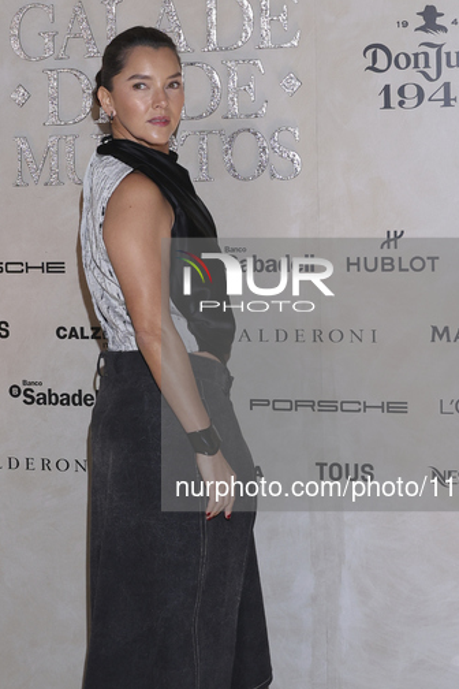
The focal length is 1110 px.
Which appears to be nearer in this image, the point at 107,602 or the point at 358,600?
the point at 107,602

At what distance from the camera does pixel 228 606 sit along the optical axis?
2355 millimetres

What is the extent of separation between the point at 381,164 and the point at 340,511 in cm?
96

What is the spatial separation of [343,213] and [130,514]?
45.5 inches

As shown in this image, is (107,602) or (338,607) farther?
(338,607)

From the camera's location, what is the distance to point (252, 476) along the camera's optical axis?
2494 millimetres

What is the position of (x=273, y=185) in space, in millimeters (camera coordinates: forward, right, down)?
(3073, 121, -436)

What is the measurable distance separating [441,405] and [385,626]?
0.64 m

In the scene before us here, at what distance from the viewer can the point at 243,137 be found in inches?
121

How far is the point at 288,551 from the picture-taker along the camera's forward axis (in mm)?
3152

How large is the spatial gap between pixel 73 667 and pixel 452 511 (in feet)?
3.97

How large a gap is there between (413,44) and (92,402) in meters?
1.32

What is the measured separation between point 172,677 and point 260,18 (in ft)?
5.78

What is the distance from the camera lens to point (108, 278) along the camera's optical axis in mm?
2318

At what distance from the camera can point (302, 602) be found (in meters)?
3.15

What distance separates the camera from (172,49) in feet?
7.89

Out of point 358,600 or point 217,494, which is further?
point 358,600

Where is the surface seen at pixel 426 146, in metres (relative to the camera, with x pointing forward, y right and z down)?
(3.00, 0.52, -0.52)

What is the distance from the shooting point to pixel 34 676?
3.31 meters

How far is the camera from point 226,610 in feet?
7.70

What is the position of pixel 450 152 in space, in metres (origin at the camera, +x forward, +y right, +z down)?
(2.99, 0.58, -0.51)
